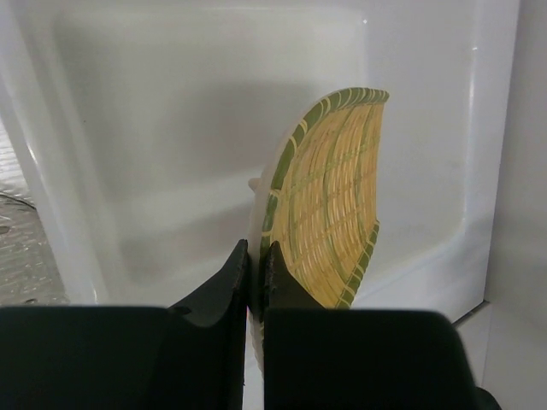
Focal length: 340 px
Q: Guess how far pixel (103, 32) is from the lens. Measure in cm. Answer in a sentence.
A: By my estimate, pixel (103, 32) is 26.3 cm from the camera.
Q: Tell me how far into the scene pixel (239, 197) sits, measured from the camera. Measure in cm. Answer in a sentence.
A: The range from the camera to pixel (239, 197) is 36.1 cm.
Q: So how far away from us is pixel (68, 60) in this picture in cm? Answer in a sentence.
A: From the viewpoint of this photo, pixel (68, 60) is 25.5 cm away.
